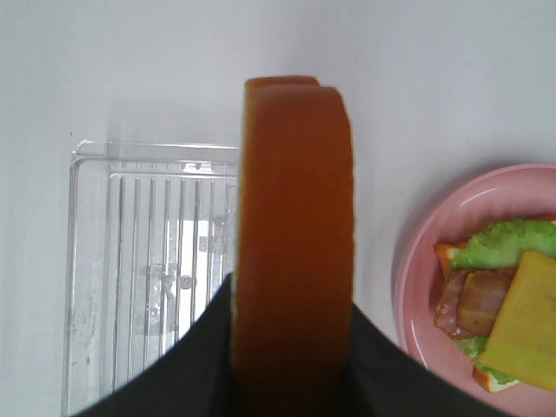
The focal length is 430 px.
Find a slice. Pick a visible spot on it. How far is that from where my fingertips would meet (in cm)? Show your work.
Where the fingertips would meet: pixel (276, 302), depth ≈ 12.1 cm
Slice: pixel (294, 271), depth ≈ 6.7 cm
Ahead = object depth - fingertip depth = 6.7 - 12.1 = -5.4 cm
Right of the fingertips ≈ 0.3 cm
Down from the fingertips ≈ -1.9 cm
Distance = sqrt(ahead^2 + right^2 + down^2) = sqrt((-5.4)^2 + 0.3^2 + (-1.9)^2) = 5.7 cm
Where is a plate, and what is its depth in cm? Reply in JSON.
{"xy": [512, 191], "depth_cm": 32.6}
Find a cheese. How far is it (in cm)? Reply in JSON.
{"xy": [519, 349], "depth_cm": 29.9}
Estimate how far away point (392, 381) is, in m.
0.068
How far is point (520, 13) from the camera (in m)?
0.338
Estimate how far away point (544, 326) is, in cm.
30.0
